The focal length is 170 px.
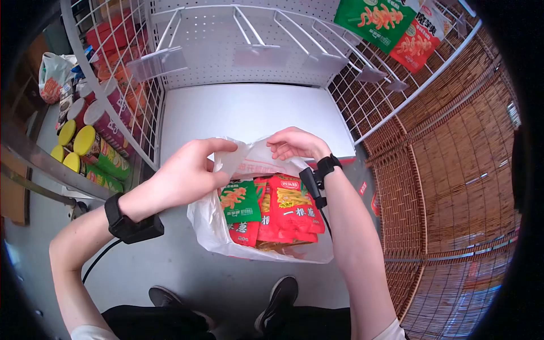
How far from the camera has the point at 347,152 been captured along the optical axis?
2.004 ft

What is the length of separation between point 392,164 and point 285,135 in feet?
2.031

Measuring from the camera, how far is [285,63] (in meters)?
0.571

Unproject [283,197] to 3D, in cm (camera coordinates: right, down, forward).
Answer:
(6.3, 7.5, 46.7)

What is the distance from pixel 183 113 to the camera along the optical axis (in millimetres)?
547

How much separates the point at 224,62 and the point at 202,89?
13.9 cm

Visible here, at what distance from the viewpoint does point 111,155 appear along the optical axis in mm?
303

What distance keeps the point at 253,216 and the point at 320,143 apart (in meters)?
0.225

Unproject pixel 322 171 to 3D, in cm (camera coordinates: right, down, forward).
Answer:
(12.1, 0.2, 32.4)

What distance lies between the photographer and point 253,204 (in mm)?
430

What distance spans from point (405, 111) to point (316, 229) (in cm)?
62.6

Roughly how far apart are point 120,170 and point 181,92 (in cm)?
36.8

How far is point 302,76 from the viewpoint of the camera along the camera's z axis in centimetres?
65.8

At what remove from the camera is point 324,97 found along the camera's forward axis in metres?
0.686

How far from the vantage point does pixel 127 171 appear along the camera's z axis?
0.402 meters

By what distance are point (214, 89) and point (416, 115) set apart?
82.7 centimetres

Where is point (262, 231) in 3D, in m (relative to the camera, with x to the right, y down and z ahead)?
(0.005, 0.152, 0.416)

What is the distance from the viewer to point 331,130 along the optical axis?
636mm
